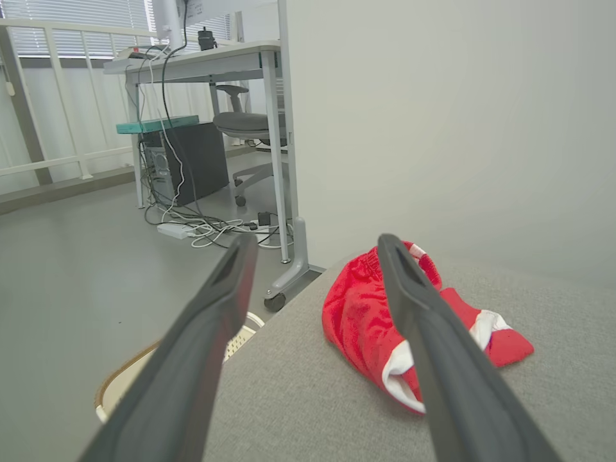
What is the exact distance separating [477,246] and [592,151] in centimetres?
29.4

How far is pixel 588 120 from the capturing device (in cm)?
52.5

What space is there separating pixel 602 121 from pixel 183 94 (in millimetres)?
2859

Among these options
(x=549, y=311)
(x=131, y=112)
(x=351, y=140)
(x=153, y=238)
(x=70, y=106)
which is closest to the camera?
(x=549, y=311)

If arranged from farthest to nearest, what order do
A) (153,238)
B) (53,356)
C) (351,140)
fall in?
(153,238)
(53,356)
(351,140)

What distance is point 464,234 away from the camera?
2.412ft

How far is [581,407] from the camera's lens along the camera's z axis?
22.9cm

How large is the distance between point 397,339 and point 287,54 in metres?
0.811

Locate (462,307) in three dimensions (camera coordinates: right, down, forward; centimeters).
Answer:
(16.5, 8.2, 32.4)

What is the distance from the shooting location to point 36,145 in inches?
86.61

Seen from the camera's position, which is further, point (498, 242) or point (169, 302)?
point (169, 302)

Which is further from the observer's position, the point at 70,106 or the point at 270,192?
the point at 70,106

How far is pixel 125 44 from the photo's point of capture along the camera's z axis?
2.321m

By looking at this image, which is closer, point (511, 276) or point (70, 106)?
point (511, 276)

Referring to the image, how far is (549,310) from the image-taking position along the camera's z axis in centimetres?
34.2

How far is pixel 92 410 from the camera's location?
74.3cm

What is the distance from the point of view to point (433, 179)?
2.396 feet

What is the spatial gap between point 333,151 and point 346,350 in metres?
0.658

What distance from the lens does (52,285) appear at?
4.193ft

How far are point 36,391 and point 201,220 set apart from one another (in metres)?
1.010

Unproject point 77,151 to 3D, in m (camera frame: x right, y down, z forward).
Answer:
(-1.712, -0.590, 2.378)

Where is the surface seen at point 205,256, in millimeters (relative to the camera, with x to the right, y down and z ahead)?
(-429, 111, 1363)

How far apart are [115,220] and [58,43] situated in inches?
51.63
